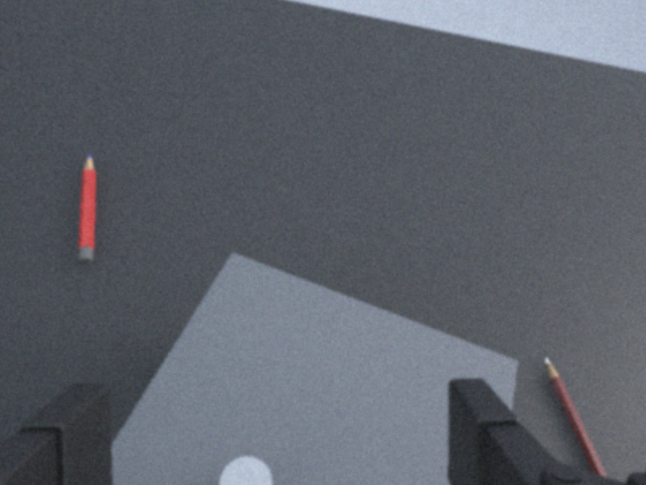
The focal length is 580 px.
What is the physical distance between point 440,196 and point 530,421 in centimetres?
22.4

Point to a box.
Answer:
[325, 451]

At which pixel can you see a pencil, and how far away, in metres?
[575, 422], 0.405 metres

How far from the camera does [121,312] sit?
1.355 feet

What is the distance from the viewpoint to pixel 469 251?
508 mm

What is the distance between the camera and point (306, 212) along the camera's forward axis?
1.664 ft

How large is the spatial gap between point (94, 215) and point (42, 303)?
0.289 feet

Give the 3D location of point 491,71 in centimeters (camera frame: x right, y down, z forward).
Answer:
(21.3, -21.5, 72.0)

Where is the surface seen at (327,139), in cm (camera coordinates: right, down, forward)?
(0.4, -10.3, 57.8)

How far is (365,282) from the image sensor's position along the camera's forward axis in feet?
1.531

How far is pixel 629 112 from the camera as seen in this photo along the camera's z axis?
0.709 meters

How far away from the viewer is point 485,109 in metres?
0.662

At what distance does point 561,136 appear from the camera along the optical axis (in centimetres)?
64.9

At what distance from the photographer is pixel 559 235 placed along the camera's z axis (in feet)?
1.773
